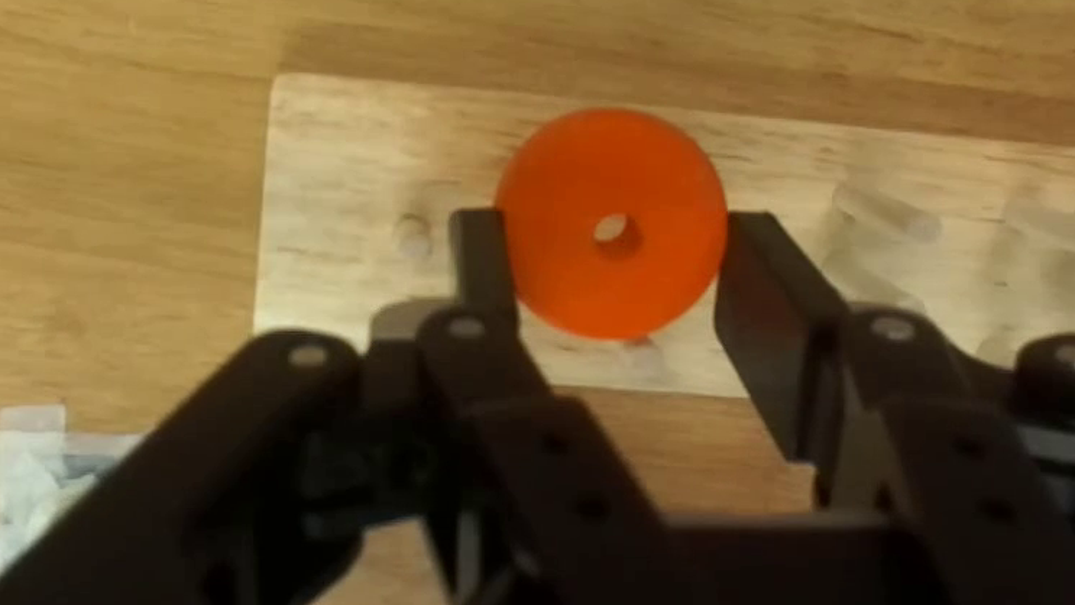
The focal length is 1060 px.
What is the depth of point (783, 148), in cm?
19.4
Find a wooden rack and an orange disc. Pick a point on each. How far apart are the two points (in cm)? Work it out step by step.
Wooden rack: at (358, 138), depth ≈ 18.7 cm
Orange disc: at (611, 155), depth ≈ 16.3 cm
Difference in the image plane ≈ 4.0 cm
Depth difference = 18.7 - 16.3 = 2.4 cm
Distance = sqrt(difference in the image plane^2 + depth difference^2) = sqrt(4.0^2 + 2.4^2) = 4.7 cm
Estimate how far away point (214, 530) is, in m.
0.092
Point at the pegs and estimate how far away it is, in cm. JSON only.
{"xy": [887, 210], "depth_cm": 19.1}
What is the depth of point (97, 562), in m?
0.088
